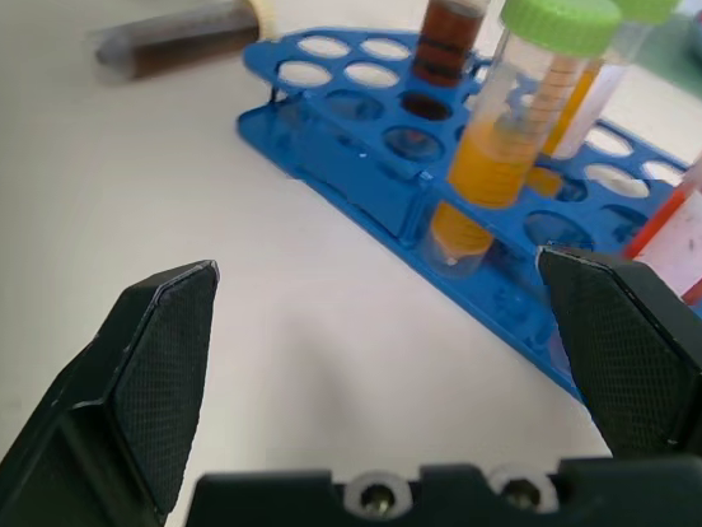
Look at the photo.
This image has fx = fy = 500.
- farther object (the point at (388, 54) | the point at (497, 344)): The point at (388, 54)
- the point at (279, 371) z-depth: 0.184 m
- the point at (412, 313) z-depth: 0.217 m
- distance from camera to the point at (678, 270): 0.156 m
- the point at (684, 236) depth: 0.151 m
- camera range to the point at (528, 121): 0.170 m
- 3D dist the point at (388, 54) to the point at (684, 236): 0.232 m
